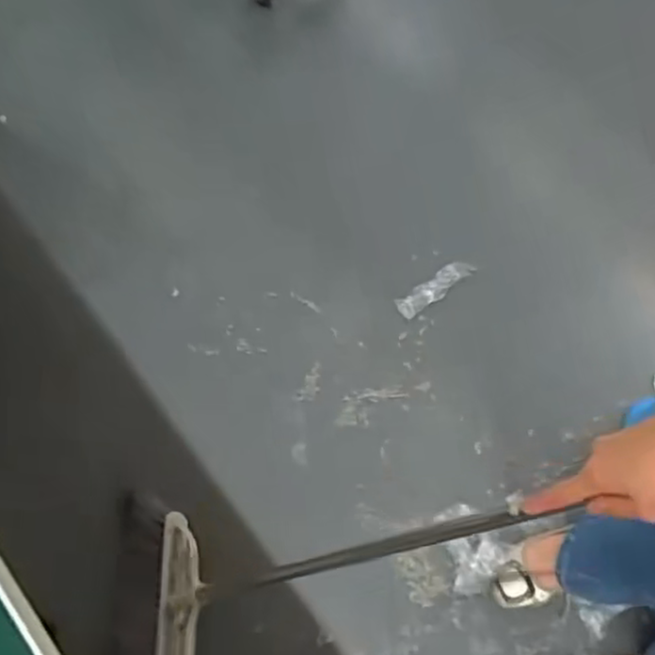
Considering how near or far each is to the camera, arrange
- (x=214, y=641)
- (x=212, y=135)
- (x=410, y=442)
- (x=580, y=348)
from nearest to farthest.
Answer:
(x=214, y=641), (x=410, y=442), (x=580, y=348), (x=212, y=135)

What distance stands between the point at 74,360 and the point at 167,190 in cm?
49.1

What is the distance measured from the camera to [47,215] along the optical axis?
1.543m

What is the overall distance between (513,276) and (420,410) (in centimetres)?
34.9

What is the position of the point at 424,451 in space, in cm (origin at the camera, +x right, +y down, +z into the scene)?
(16.3, 20.7, 112.9)

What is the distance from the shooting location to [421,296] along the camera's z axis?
1218 millimetres

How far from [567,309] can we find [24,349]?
1.138m

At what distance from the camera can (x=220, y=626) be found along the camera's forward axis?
0.985 metres

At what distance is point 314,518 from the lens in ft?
3.613

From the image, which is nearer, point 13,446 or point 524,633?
point 524,633

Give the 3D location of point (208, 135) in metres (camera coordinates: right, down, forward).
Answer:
(-0.301, -0.484, 1.706)

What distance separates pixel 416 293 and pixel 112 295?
546 millimetres

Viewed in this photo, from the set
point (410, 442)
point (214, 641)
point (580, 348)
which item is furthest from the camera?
point (580, 348)

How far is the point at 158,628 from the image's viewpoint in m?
0.975

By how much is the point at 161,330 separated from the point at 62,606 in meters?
0.456

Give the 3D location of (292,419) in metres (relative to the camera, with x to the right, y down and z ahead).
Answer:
(-0.061, 0.158, 1.163)

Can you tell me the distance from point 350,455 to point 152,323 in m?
0.412

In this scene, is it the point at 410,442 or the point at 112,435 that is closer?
the point at 410,442

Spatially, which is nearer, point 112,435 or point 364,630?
point 364,630

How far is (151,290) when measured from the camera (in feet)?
4.008

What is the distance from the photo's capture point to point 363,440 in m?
1.139

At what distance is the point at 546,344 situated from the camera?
1.353 m

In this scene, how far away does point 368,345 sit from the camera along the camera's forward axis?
1194mm
